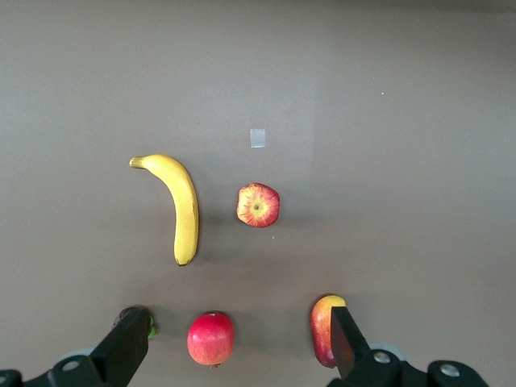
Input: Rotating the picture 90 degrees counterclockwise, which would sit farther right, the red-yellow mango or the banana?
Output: The red-yellow mango.
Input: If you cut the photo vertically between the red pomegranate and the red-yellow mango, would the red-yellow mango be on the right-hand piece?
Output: Yes.
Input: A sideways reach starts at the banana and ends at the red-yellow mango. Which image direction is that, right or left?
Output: Right.
